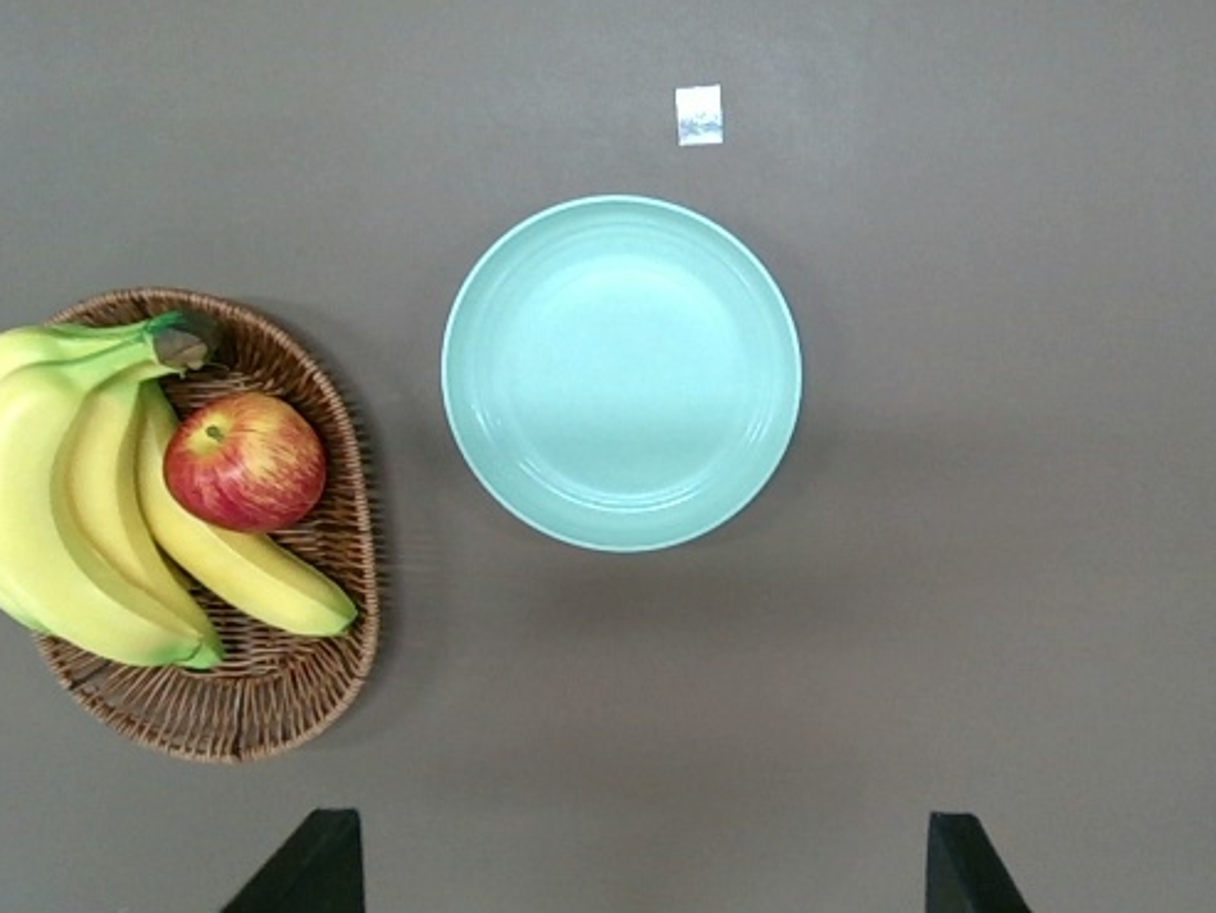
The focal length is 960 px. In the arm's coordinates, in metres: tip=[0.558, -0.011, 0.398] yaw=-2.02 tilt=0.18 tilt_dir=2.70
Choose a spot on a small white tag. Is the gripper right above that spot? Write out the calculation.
Small white tag: at (696, 104)
Spot straight below the gripper: (688, 400)
Offset right in the image ~ 0.007 m
Offset up in the image ~ 0.160 m
Image right, in the arm's axes = (cos(yaw), sin(yaw)) = (cos(-2.02), sin(-2.02)) = (-0.434, -0.901)
Image up, in the arm's axes = (-sin(yaw), cos(yaw)) = (0.901, -0.434)
Move = offset right * image right + offset up * image up = 0.007 * (-0.434, -0.901) + 0.160 * (0.901, -0.434) = (0.141, -0.076) m
Target = tip + move = (0.558, -0.011) + (0.141, -0.076) = (0.699, -0.087) m
Length of the move = sqrt(0.141**2 + (-0.076)**2) = 0.160 m
Lined up (within 0.02 m)? 0.160 >= 0.02, so no
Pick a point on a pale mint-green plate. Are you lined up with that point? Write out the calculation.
Pale mint-green plate: at (620, 344)
Spot straight below the gripper: (688, 400)
Offset right in the image ~ -0.038 m
Offset up in the image ~ 0.032 m
Image right, in the arm's axes = (cos(yaw), sin(yaw)) = (cos(-2.02), sin(-2.02)) = (-0.434, -0.901)
Image up, in the arm's axes = (-sin(yaw), cos(yaw)) = (0.901, -0.434)
Move = offset right * image right + offset up * image up = -0.038 * (-0.434, -0.901) + 0.032 * (0.901, -0.434) = (0.045, 0.020) m
Target = tip + move = (0.558, -0.011) + (0.045, 0.020) = (0.603, 0.009) m
Length of the move = sqrt(0.045**2 + 0.020**2) = 0.049 m
Lined up (within 0.02 m)? 0.049 >= 0.02, so no
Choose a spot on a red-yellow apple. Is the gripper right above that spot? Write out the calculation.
Red-yellow apple: at (242, 462)
Spot straight below the gripper: (688, 400)
Offset right in the image ~ -0.225 m
Offset up in the image ~ -0.015 m
Image right, in the arm's axes = (cos(yaw), sin(yaw)) = (cos(-2.02), sin(-2.02)) = (-0.434, -0.901)
Image up, in the arm's axes = (-sin(yaw), cos(yaw)) = (0.901, -0.434)
Move = offset right * image right + offset up * image up = -0.225 * (-0.434, -0.901) + (-0.015) * (0.901, -0.434) = (0.084, 0.209) m
Target = tip + move = (0.558, -0.011) + (0.084, 0.209) = (0.642, 0.198) m
Length of the move = sqrt(0.084**2 + 0.209**2) = 0.225 m
Lined up (within 0.02 m)? 0.225 >= 0.02, so no
